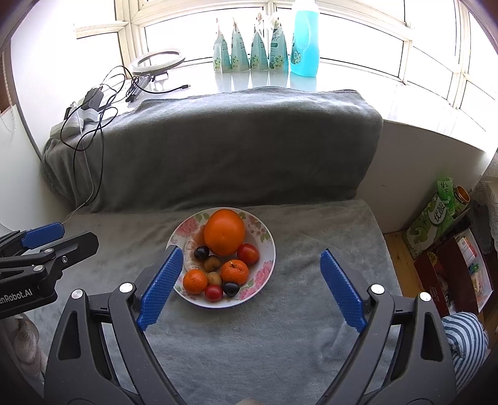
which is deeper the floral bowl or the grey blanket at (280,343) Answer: The floral bowl
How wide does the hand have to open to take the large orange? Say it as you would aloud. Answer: Six centimetres
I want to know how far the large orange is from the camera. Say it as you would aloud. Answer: Twenty-eight centimetres
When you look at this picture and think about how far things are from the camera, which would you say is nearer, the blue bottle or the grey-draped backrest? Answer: The grey-draped backrest
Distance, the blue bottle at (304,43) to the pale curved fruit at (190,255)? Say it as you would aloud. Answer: Sixty-one centimetres
